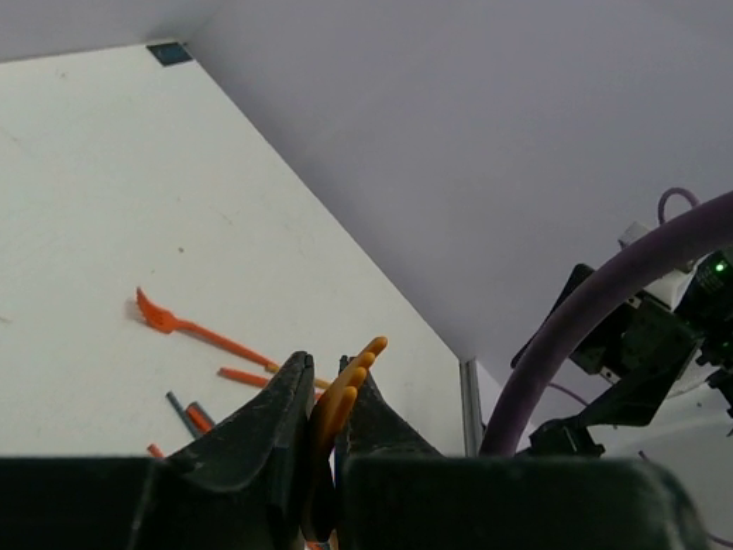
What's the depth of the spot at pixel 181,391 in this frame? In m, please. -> About 0.424 m.
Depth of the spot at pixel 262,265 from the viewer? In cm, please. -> The camera is 63.7 cm from the spot at pixel 262,265.
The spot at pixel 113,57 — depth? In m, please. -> Depth: 0.633 m.
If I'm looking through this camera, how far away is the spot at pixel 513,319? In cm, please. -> About 103.5 cm from the camera.
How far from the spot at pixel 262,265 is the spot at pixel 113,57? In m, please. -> Just about 0.294 m.
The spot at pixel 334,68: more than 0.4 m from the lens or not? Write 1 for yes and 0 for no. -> 1
